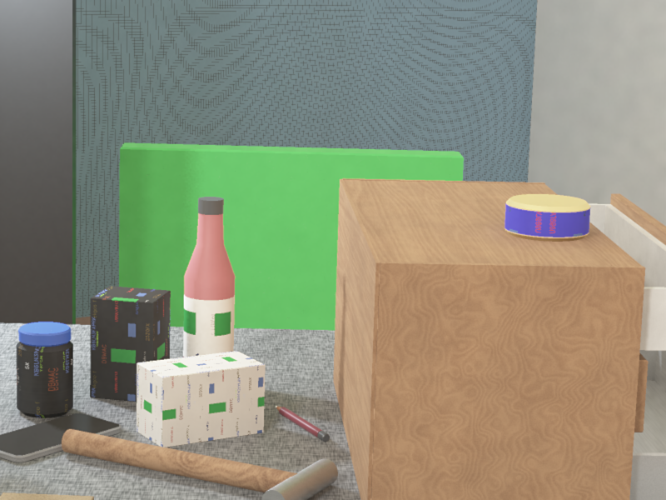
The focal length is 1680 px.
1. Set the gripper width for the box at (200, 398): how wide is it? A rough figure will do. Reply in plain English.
The estimated width of the box at (200, 398) is 10 centimetres.
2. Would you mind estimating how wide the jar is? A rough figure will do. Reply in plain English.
To fit around the jar, the fingers should spread 6 centimetres.
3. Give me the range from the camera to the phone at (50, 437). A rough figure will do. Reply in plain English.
The depth of the phone at (50, 437) is 179 centimetres.
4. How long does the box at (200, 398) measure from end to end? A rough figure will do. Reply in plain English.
At full length, the box at (200, 398) measures close to 14 centimetres.
